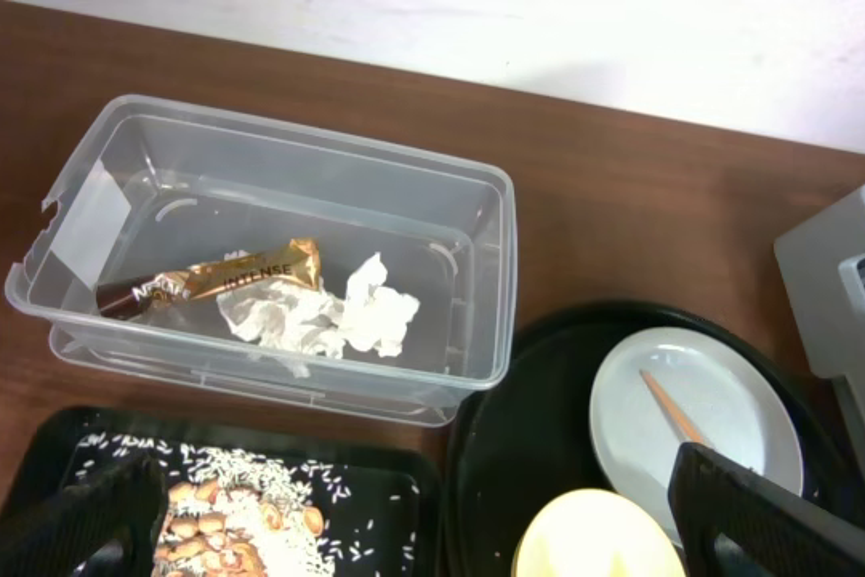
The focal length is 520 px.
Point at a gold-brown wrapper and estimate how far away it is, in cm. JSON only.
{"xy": [290, 263], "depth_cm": 40.5}
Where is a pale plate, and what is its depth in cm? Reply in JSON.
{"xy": [712, 382], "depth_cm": 47.3}
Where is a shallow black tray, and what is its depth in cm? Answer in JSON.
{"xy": [523, 459], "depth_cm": 41.7}
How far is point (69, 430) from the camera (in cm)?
36.8
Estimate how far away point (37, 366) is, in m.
0.391
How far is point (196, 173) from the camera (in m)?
0.469
